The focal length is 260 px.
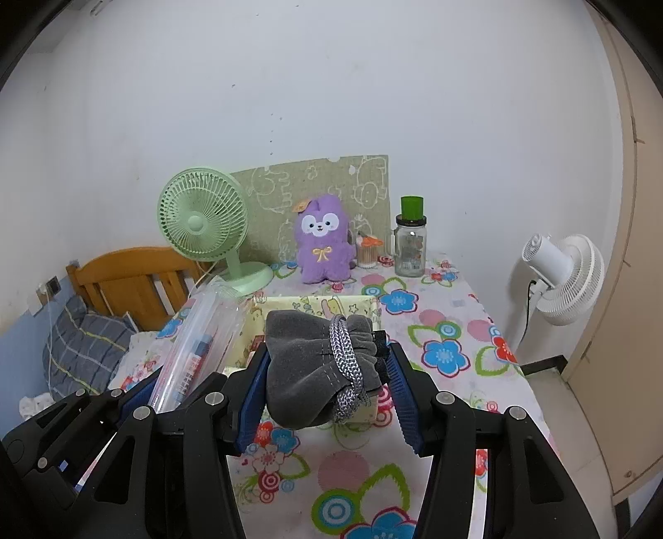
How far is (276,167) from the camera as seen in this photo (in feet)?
2.03

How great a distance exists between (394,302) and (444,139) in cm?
45.4

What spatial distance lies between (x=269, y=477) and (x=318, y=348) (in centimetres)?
24.4

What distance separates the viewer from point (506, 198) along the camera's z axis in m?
0.60

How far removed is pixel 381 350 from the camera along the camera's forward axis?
4.24 inches

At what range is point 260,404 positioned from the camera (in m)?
0.09

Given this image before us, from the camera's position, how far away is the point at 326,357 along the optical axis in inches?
3.90

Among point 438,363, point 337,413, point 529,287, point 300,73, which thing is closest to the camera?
point 337,413

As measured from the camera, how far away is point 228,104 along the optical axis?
0.53 meters

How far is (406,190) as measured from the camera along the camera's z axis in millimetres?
627

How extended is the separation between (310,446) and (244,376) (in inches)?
9.32

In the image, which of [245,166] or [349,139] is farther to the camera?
[245,166]

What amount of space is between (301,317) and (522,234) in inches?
33.42

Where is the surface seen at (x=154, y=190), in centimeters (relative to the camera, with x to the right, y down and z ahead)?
(-56.9, -30.3, 64.7)

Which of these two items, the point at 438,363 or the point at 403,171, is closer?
the point at 438,363

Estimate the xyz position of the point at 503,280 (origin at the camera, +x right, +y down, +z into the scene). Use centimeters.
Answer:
(59.5, -1.3, 72.9)

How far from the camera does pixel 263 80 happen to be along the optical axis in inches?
19.41

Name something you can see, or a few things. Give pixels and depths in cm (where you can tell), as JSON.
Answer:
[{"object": "grey drawstring pouch", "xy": [314, 365], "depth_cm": 9.9}, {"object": "white fan", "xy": [563, 277]}, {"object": "floral cloth", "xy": [435, 331], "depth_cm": 41.5}, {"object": "yellow fabric basket", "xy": [314, 307], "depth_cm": 37.9}]
